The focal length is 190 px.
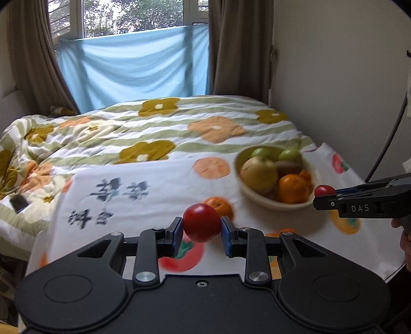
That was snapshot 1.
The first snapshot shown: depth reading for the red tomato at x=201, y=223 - 14 centimetres
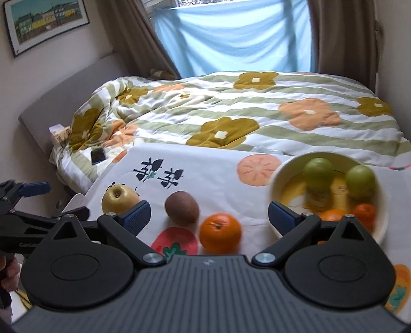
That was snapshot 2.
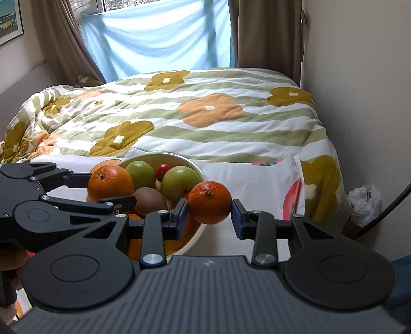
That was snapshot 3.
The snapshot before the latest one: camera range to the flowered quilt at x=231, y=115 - 85 centimetres
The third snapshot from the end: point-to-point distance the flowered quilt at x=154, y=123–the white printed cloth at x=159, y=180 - 72 centimetres
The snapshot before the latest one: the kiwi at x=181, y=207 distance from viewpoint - 28 centimetres
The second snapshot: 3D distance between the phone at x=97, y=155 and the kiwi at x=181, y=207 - 82 centimetres
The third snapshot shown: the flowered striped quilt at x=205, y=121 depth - 77 centimetres
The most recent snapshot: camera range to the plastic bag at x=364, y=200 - 51 centimetres
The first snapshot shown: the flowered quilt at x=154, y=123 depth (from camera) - 103 centimetres
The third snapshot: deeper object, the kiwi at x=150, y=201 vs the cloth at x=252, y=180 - The cloth
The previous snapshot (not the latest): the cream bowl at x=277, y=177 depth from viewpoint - 28 centimetres
